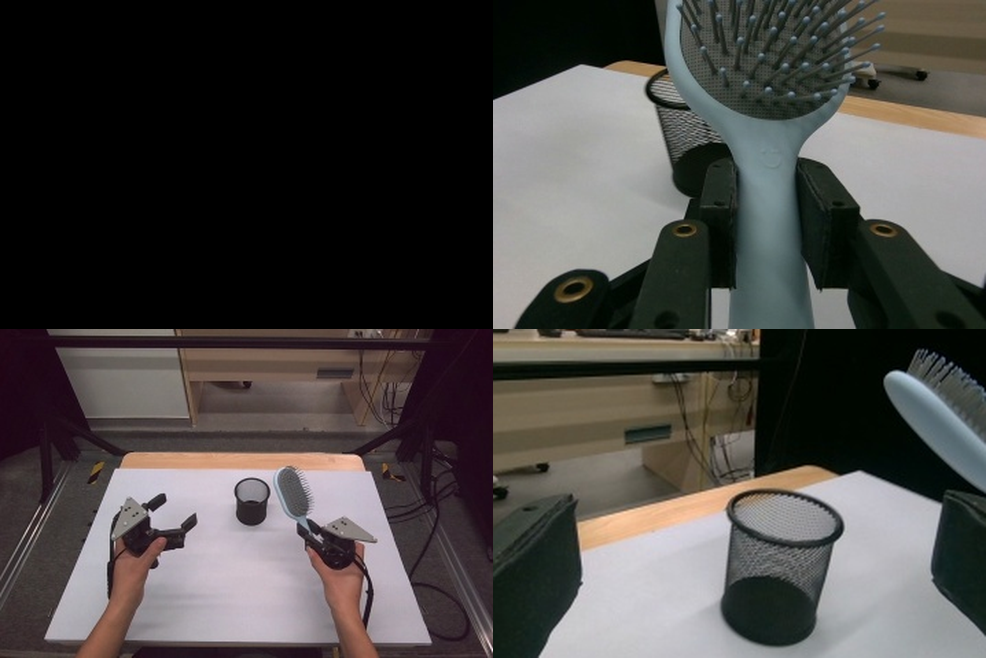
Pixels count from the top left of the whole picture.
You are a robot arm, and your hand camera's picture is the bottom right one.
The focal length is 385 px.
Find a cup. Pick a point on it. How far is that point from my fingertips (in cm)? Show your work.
Where the fingertips would meet: pixel (748, 509), depth ≈ 11.4 cm
Cup: pixel (780, 566), depth ≈ 27.0 cm
Forward = object depth − fingertip depth = 27.0 − 11.4 = 15.6 cm
Right of the fingertips ≈ 3.5 cm
Down from the fingertips ≈ 5.0 cm
Distance = √(forward² + right² + down²) = √(15.6² + 3.5² + 5.0²) = 16.8 cm
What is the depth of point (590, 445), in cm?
146.4
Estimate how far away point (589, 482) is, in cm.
198.3
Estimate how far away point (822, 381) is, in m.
1.504
